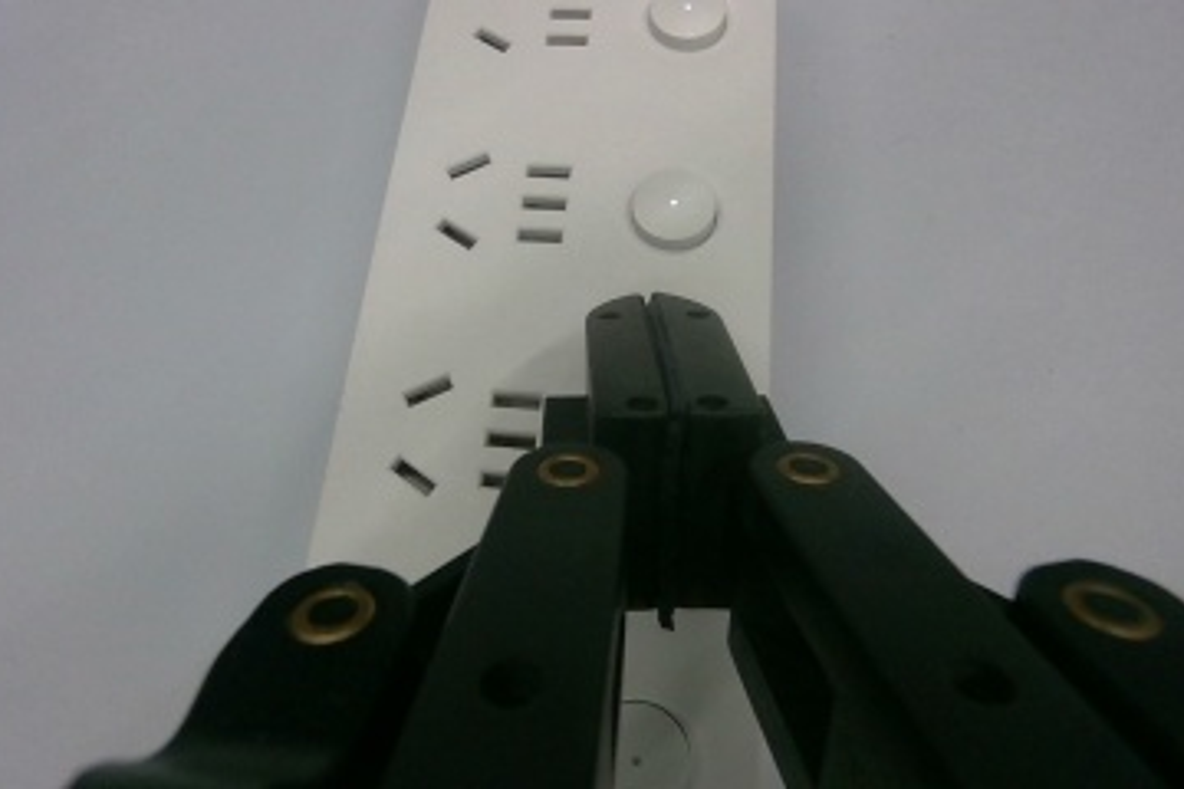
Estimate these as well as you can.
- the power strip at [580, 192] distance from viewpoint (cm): 12.8
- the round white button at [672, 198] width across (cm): 1.4
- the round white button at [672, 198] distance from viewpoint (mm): 124
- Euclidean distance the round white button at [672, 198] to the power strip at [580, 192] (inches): 0.7
